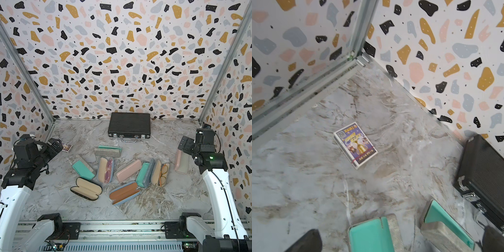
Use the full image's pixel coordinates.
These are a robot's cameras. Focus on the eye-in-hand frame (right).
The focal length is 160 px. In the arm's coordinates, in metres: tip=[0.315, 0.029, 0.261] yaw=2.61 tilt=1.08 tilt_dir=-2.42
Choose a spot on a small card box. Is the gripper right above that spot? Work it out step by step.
Small card box: at (356, 144)
Spot straight below the gripper: (327, 241)
Gap right in the picture: about 0.020 m
Gap up in the picture: about 0.175 m
Picture right, in the arm's axes = (cos(yaw), sin(yaw)) = (cos(2.61), sin(2.61)) = (-0.862, 0.507)
Picture up, in the arm's axes = (-sin(yaw), cos(yaw)) = (-0.507, -0.862)
Move = gap right * picture right + gap up * picture up = 0.020 * (-0.862, 0.507) + 0.175 * (-0.507, -0.862) = (-0.106, -0.141) m
Goal = tip + move = (0.315, 0.029) + (-0.106, -0.141) = (0.209, -0.112) m
Length of the move = sqrt((-0.106)^2 + (-0.141)^2) = 0.176 m
Lined up (within 0.02 m)? 0.176 >= 0.02, so no
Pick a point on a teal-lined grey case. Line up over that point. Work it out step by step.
Teal-lined grey case: at (375, 249)
Spot straight below the gripper: (327, 241)
Gap right in the picture: about 0.088 m
Gap up in the picture: about -0.012 m
Picture right, in the arm's axes = (cos(yaw), sin(yaw)) = (cos(2.61), sin(2.61)) = (-0.862, 0.507)
Picture up, in the arm's axes = (-sin(yaw), cos(yaw)) = (-0.507, -0.862)
Move = gap right * picture right + gap up * picture up = 0.088 * (-0.862, 0.507) + (-0.012) * (-0.507, -0.862) = (-0.070, 0.055) m
Goal = tip + move = (0.315, 0.029) + (-0.070, 0.055) = (0.245, 0.084) m
Length of the move = sqrt((-0.070)^2 + 0.055^2) = 0.089 m
Lined up before moving (within 0.02 m)? 0.089 >= 0.02, so no
